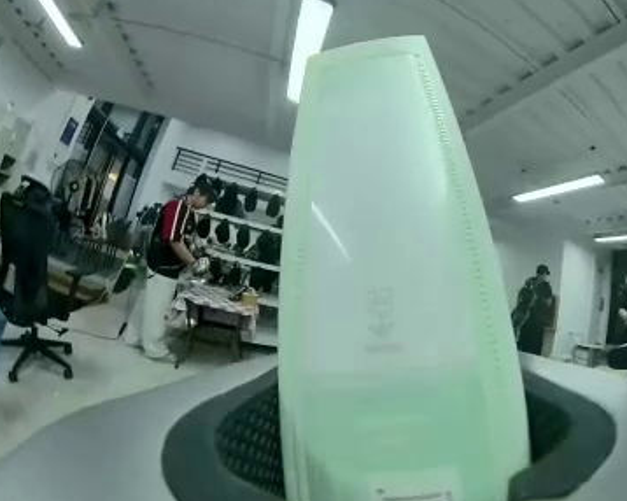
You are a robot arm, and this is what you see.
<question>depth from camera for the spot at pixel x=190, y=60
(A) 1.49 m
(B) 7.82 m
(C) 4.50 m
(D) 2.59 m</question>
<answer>(D)</answer>
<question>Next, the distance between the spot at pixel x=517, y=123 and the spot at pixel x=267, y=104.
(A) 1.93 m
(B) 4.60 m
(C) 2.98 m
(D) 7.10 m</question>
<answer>(C)</answer>
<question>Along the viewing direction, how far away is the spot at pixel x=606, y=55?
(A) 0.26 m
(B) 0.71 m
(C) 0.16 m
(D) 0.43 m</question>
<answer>(B)</answer>
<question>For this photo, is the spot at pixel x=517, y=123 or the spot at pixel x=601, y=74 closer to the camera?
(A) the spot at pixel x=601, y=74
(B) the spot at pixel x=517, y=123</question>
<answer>(A)</answer>
